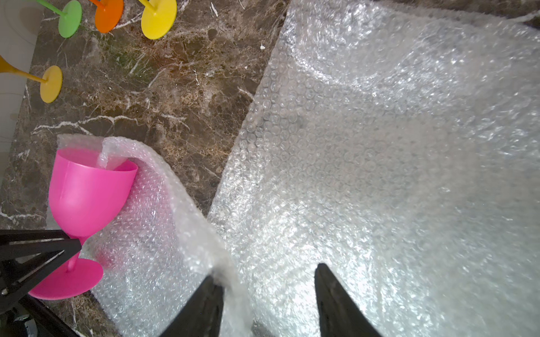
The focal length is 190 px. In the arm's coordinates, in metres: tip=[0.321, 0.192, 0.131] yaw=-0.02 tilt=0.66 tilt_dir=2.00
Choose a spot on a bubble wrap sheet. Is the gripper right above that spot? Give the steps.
Bubble wrap sheet: at (381, 178)
Going straight down, the gripper lands at: (301, 234)
Error right in the picture ~ 0.072 m
Error up in the picture ~ 0.051 m
Picture right, in the arm's axes = (cos(yaw), sin(yaw)) = (cos(-0.02), sin(-0.02)) = (1.000, -0.020)
Picture up, in the arm's axes = (-sin(yaw), cos(yaw)) = (0.020, 1.000)
Move = error right * picture right + error up * picture up = 0.072 * (1.000, -0.020) + 0.051 * (0.020, 1.000) = (0.073, 0.050) m
Target = tip + move = (0.321, 0.192) + (0.073, 0.050) = (0.394, 0.242) m
Length of the move = sqrt(0.073**2 + 0.050**2) = 0.088 m
Lined up (within 0.02 m)? 0.088 >= 0.02, so no
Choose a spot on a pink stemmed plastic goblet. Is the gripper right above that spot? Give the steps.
Pink stemmed plastic goblet: at (89, 191)
Going straight down, the gripper lands at: (301, 234)
Error right in the picture ~ -0.249 m
Error up in the picture ~ 0.037 m
Picture right, in the arm's axes = (cos(yaw), sin(yaw)) = (cos(-0.02), sin(-0.02)) = (1.000, -0.020)
Picture up, in the arm's axes = (-sin(yaw), cos(yaw)) = (0.020, 1.000)
Move = error right * picture right + error up * picture up = -0.249 * (1.000, -0.020) + 0.037 * (0.020, 1.000) = (-0.248, 0.042) m
Target = tip + move = (0.321, 0.192) + (-0.248, 0.042) = (0.073, 0.234) m
Length of the move = sqrt((-0.248)**2 + 0.042**2) = 0.252 m
Lined up (within 0.02 m)? 0.252 >= 0.02, so no
